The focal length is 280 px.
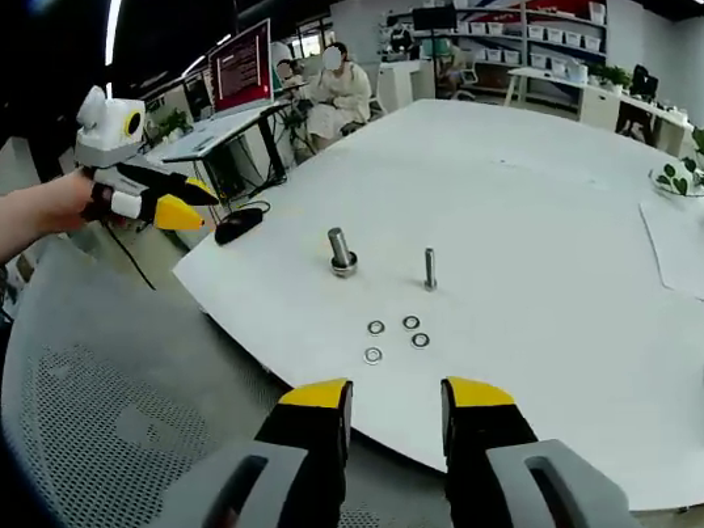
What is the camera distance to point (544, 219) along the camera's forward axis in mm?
364

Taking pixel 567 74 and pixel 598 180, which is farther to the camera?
pixel 567 74

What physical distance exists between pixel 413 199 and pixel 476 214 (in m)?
0.116

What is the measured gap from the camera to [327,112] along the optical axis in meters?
2.109

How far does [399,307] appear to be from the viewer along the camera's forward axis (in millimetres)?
318

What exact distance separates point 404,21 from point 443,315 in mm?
5375

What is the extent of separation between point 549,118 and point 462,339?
979 mm

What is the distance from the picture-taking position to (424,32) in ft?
10.492

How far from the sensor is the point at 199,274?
461 millimetres

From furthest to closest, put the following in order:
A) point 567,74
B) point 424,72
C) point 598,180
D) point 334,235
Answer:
point 424,72, point 567,74, point 598,180, point 334,235

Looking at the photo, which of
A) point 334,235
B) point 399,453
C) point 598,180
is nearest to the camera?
point 399,453

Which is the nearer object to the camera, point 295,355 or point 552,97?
point 295,355

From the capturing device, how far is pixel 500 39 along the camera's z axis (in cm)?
313.5

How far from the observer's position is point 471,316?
0.285 m

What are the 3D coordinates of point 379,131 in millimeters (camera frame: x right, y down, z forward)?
(77, -408, 784)

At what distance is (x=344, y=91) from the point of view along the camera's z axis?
1.943 m

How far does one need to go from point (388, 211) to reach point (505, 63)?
17.039 feet

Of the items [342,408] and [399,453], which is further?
[399,453]

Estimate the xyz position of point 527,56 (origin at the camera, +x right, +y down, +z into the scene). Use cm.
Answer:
(286.1, -359.0, 301.0)

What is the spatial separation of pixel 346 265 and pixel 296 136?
2.406m

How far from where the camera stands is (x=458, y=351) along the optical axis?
10.23 inches

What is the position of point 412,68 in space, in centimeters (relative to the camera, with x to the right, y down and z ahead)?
(74.8, -270.9, 307.8)

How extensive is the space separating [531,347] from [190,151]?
760mm
